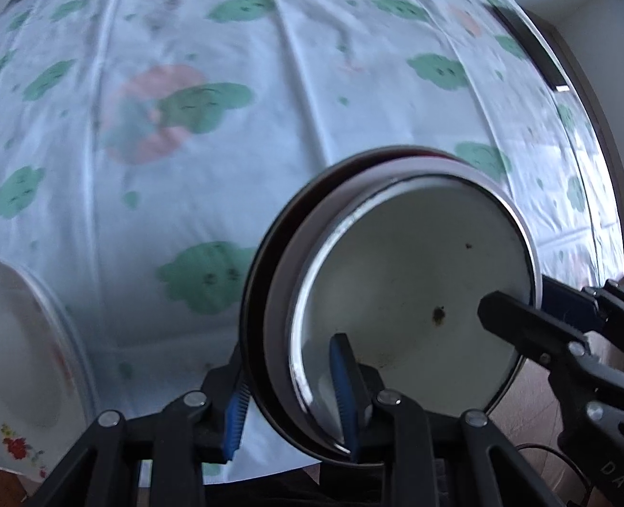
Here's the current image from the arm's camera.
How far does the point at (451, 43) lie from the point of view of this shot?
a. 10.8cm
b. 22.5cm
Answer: b. 22.5cm
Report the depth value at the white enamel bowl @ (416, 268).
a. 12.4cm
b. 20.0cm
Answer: a. 12.4cm
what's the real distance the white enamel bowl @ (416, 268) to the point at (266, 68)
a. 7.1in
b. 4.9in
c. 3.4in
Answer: a. 7.1in
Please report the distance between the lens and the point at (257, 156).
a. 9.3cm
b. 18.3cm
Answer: b. 18.3cm
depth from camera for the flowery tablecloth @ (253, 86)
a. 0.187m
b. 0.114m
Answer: a. 0.187m
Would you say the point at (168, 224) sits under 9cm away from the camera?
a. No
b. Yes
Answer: a. No
